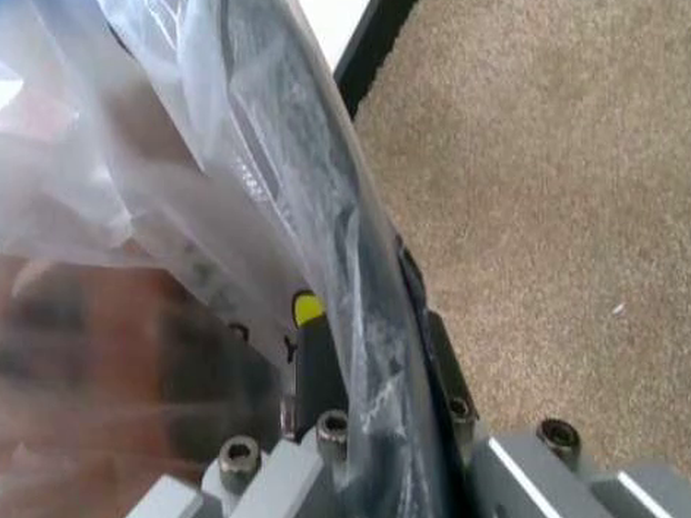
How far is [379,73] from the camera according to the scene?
524mm

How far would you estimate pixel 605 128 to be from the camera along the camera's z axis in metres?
0.394

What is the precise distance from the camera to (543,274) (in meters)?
0.397

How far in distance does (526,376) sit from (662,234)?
122 millimetres

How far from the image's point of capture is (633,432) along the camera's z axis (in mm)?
342

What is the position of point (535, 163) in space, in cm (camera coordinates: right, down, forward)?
(16.0, -6.0, 41.9)

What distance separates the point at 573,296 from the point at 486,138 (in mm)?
132

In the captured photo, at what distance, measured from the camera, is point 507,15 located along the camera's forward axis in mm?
459

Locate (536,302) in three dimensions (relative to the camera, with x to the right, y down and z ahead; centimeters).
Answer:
(15.4, 2.7, 39.6)

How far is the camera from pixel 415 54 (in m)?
0.505

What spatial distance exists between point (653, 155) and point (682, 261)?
0.063m

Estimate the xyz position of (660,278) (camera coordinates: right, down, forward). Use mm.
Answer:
(224, 11, 354)

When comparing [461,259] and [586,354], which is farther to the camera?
[461,259]

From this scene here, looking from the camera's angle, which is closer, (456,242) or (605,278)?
(605,278)

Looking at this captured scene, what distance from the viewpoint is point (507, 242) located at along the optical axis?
41.9cm

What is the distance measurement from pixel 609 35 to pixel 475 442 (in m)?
0.396

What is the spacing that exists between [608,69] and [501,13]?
10.6 centimetres

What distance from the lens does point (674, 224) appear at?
0.355 metres

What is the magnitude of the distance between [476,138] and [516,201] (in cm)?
6.1

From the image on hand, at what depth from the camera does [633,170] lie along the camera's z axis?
377 millimetres
